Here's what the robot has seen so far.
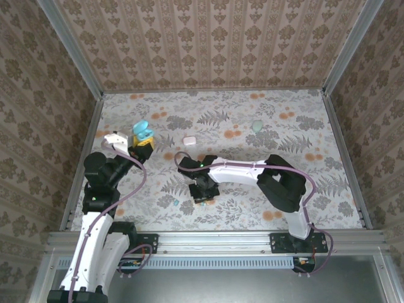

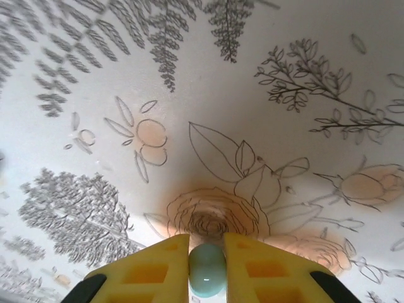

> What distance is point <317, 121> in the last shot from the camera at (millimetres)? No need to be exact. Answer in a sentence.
The distance between the lens and point <317, 121> in the last shot is 70 millimeters.
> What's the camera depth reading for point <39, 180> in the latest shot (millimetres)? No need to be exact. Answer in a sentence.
Point <39, 180> in the latest shot lies at roughly 102 millimeters from the camera.
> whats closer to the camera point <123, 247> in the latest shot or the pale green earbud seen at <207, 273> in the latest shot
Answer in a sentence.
Out of point <123, 247> in the latest shot and the pale green earbud seen at <207, 273> in the latest shot, closest to the camera is the pale green earbud seen at <207, 273> in the latest shot.
